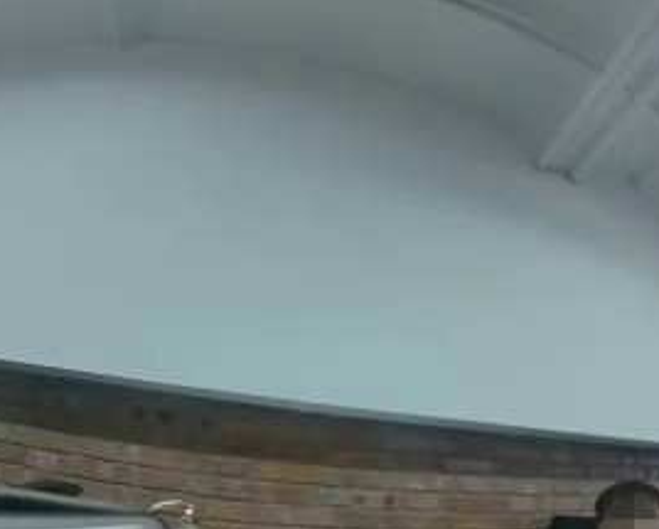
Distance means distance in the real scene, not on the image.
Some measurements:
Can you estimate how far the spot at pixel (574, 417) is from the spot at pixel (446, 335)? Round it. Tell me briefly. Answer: Roughly 21 inches.
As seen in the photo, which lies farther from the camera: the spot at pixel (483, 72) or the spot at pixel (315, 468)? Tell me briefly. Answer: That's the spot at pixel (483, 72).
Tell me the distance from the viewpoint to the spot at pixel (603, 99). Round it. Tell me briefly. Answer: It's about 56 inches away.
